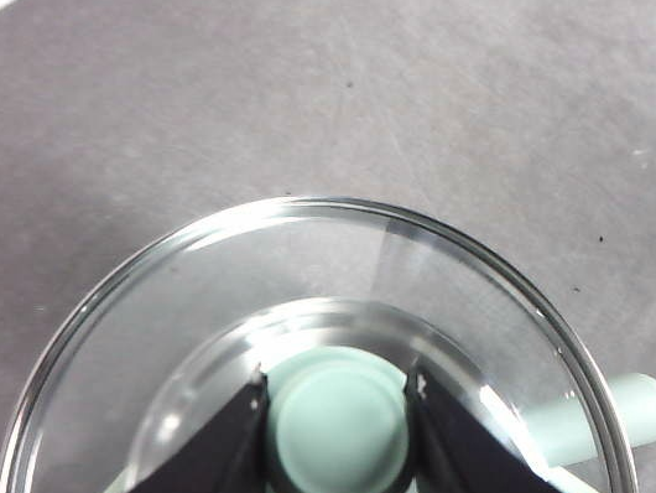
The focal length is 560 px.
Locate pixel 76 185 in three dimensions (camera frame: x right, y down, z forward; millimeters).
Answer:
(-185, -45, 420)

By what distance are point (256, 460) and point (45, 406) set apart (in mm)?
73

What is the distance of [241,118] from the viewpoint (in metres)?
0.463

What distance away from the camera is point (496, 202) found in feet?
1.459

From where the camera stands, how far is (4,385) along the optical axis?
0.349 metres

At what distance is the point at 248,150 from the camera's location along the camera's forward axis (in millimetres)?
448

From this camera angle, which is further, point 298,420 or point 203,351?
point 203,351

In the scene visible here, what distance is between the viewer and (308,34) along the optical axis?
51.6cm

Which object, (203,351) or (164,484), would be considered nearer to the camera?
(164,484)

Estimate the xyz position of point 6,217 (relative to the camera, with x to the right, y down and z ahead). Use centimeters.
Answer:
(-22.6, -2.0, 40.4)

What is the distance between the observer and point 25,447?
0.140m

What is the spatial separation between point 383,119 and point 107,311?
359 mm

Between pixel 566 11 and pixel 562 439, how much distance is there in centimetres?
47.2

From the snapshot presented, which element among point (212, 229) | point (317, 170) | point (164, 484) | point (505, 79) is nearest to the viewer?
point (164, 484)

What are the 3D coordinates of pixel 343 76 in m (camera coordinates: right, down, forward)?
(0.014, -0.149, 0.495)

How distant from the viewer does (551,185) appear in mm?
457

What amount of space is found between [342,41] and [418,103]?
0.095 meters

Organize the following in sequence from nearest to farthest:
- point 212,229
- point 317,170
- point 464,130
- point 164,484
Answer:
point 164,484, point 212,229, point 317,170, point 464,130

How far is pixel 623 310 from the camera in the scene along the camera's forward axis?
408mm

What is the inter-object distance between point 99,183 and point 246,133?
0.387 ft

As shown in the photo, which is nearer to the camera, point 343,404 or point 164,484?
point 164,484

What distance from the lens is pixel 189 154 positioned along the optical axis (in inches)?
17.38

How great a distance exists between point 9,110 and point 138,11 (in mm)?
144
